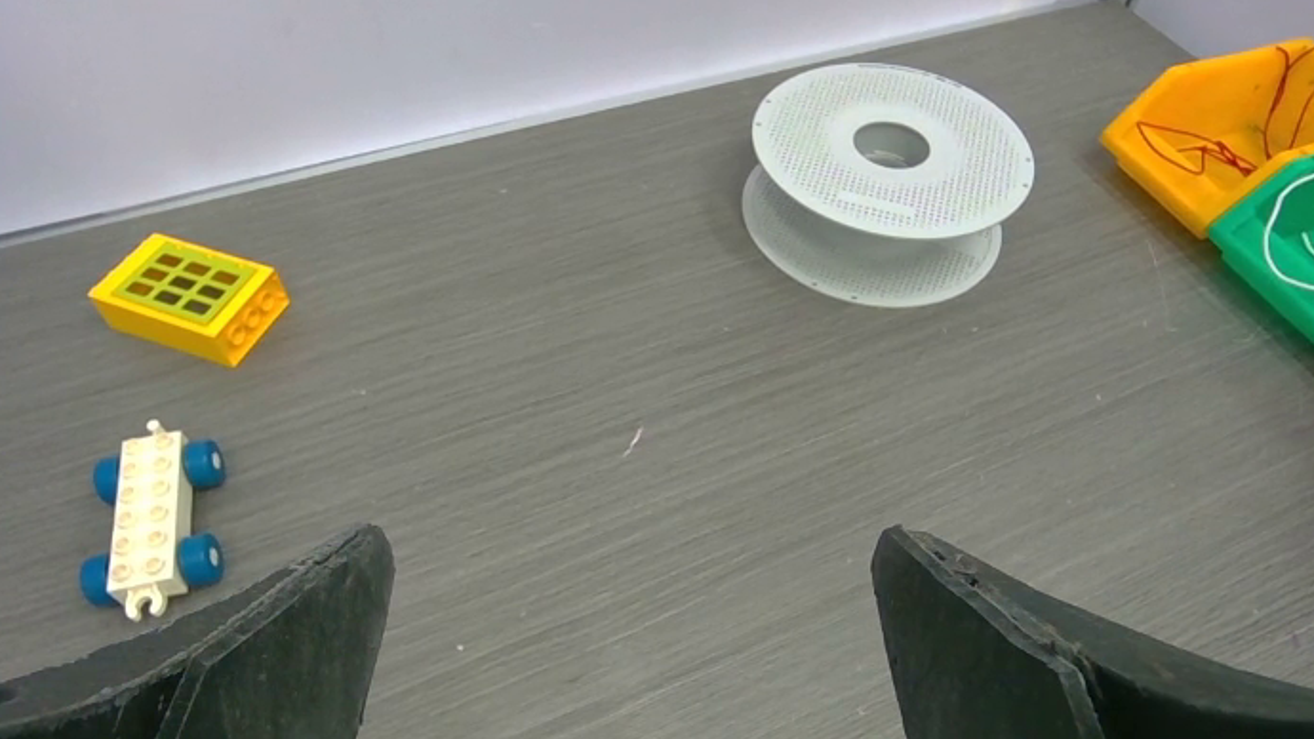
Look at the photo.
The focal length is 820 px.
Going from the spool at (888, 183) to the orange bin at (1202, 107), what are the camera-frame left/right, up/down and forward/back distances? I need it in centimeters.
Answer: right: 28.4 centimetres, up: 9.6 centimetres and forward: 10.3 centimetres
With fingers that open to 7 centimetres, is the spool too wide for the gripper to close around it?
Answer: yes
